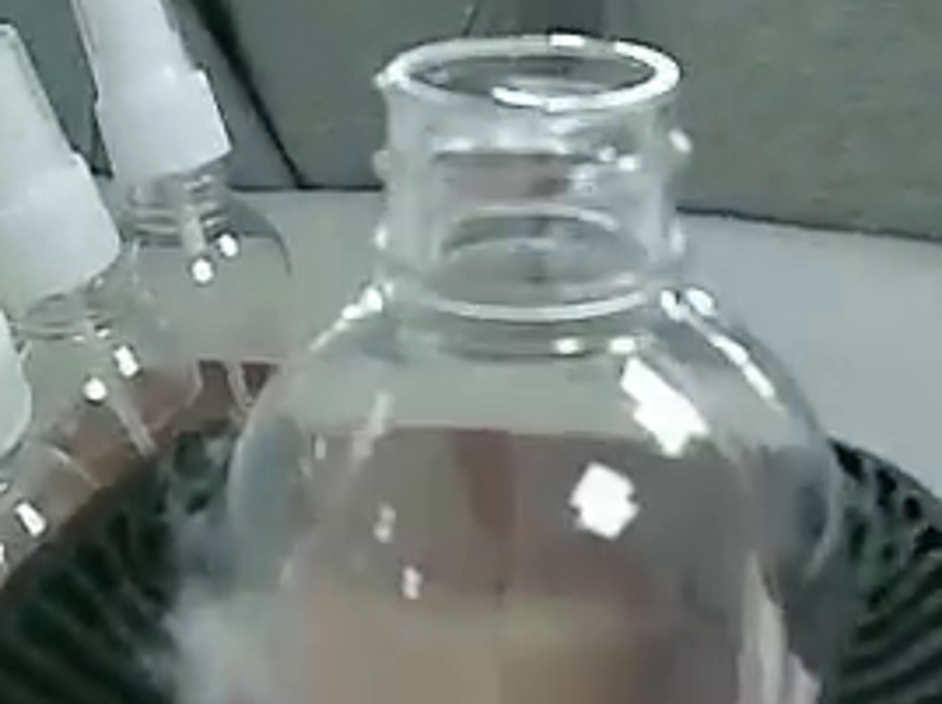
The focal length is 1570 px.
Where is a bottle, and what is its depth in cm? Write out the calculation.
Location: (534, 502)
Edges: (225, 542), (835, 542)
Size in the image = 835 - 225 = 610 px
Physical size ~ 4.0 cm
Depth = focal length * physical size / size in the image = 1570 * 4.0 / 610 = 10.3 cm
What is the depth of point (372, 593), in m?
0.097
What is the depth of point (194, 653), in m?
0.102
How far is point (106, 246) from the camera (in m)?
0.279
